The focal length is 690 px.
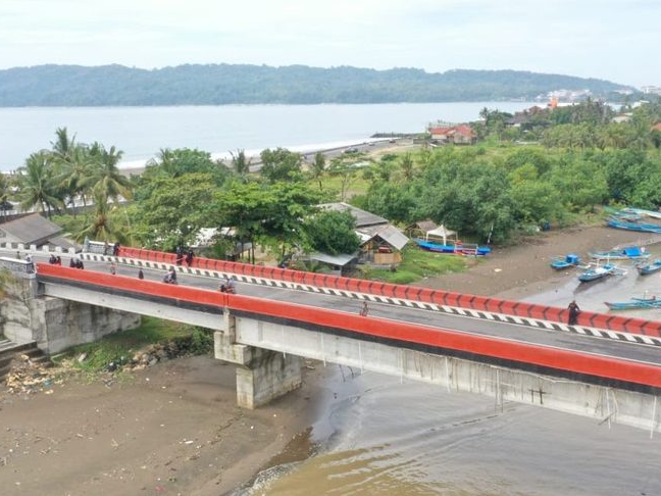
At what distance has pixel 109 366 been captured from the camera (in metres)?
36.5

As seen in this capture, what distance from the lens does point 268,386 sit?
3285 centimetres

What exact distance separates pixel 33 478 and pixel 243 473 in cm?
796

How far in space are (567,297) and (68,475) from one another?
128 ft

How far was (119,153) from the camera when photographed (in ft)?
240

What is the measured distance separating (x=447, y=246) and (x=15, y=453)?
44243 mm

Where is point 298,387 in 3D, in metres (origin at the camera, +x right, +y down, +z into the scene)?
(-1.63, 7.05, 34.85)

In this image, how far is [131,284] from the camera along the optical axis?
110 feet

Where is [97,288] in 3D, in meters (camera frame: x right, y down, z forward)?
(-11.98, 2.07, 35.15)

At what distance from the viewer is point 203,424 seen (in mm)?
30600

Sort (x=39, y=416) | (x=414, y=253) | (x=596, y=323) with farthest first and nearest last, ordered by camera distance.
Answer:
(x=414, y=253) → (x=39, y=416) → (x=596, y=323)

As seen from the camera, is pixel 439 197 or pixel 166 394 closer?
pixel 166 394

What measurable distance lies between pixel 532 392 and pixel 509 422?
26.6 feet

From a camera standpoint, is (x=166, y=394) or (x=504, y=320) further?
(x=166, y=394)

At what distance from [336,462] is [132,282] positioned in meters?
13.5

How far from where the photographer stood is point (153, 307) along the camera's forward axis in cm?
3366

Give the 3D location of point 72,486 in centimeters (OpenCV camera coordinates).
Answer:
(-961, 889, 2551)

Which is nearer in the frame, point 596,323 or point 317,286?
point 596,323

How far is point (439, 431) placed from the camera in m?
30.5

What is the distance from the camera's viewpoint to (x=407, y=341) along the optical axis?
25.6 m

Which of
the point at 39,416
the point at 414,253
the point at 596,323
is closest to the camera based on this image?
the point at 596,323

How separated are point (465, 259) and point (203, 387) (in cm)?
3365

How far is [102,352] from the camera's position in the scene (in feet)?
124
